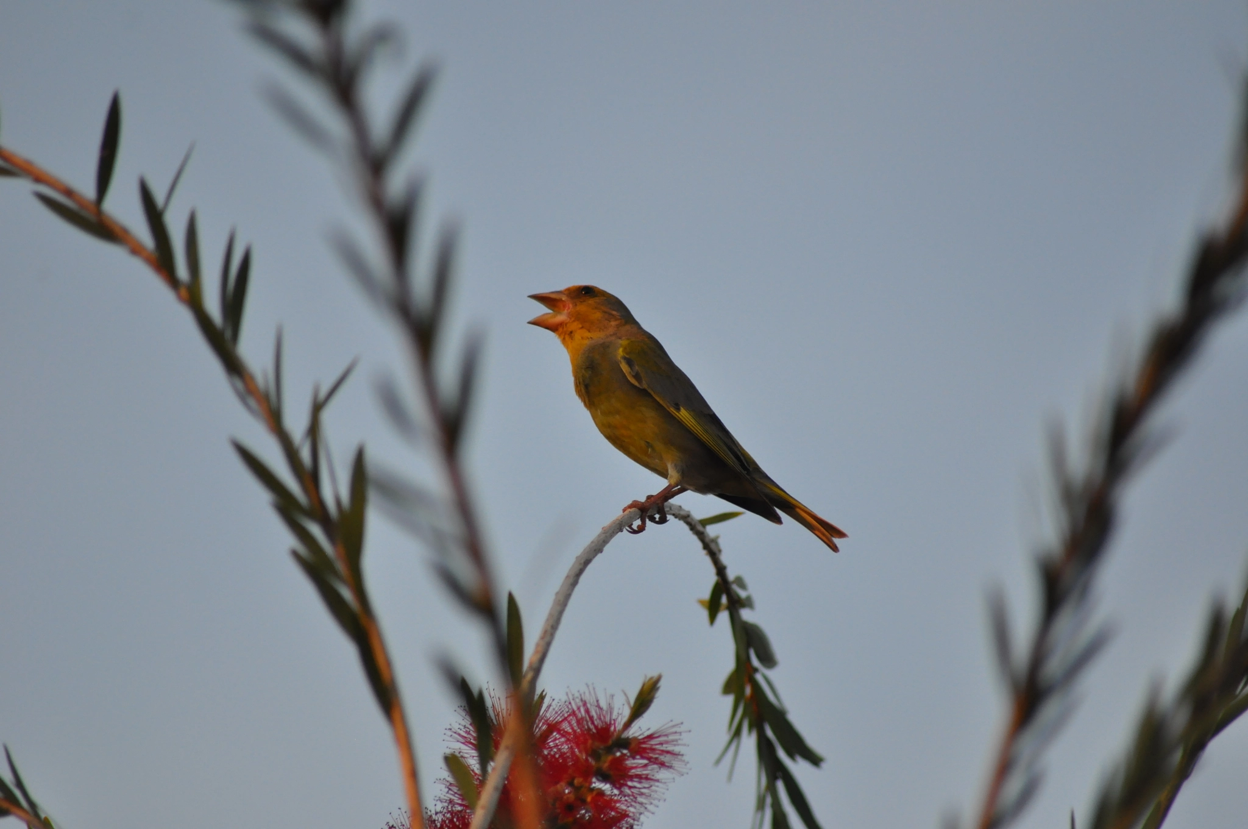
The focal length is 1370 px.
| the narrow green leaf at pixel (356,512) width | 0.008 m. |
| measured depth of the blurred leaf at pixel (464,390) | 0.462 m. |
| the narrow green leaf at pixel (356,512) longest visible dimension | 0.050 m. |
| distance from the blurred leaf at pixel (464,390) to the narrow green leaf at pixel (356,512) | 0.090 m. |
